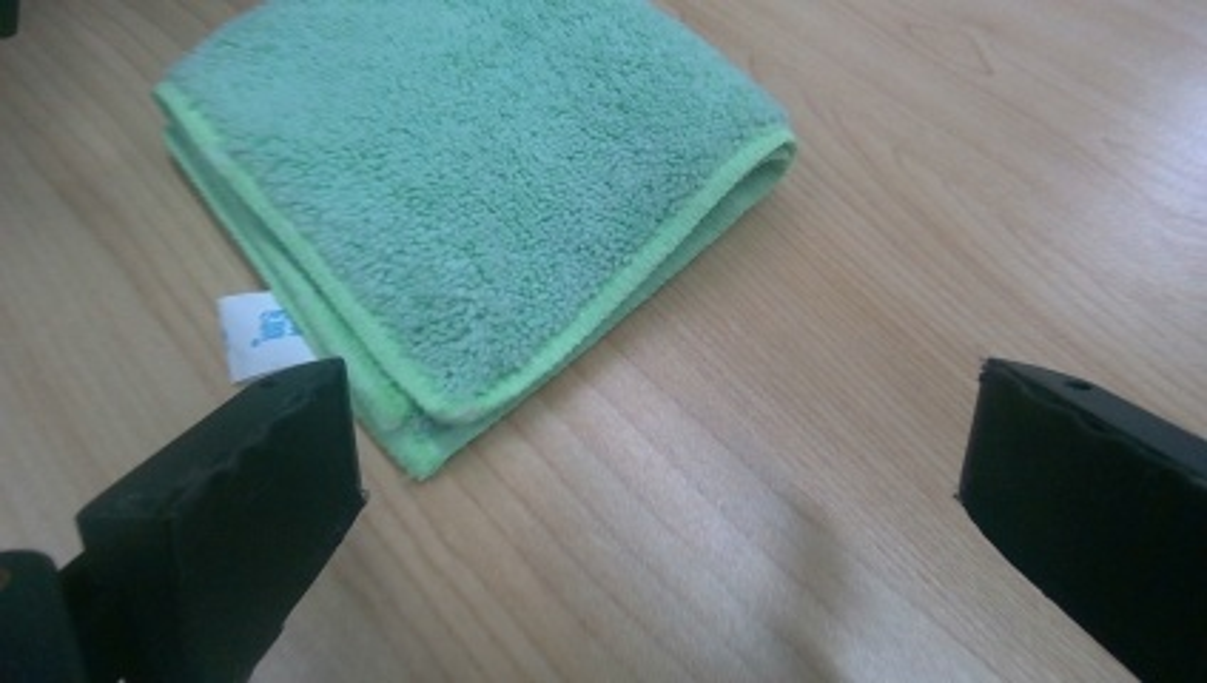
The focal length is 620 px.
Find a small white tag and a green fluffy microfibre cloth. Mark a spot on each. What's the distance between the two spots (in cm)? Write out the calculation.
Small white tag: pixel (266, 345), depth ~ 13.7 cm
Green fluffy microfibre cloth: pixel (468, 163), depth ~ 14.5 cm
Difference in the image plane ~ 6.1 cm
Depth difference = 14.5 - 13.7 = 0.8 cm
Straight-line distance = sqrt(difference in the image plane**2 + depth difference**2) = sqrt(6.1**2 + 0.8**2) = 6.2 cm
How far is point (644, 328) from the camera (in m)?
0.15
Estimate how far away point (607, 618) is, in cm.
11.9
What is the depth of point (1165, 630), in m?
0.06
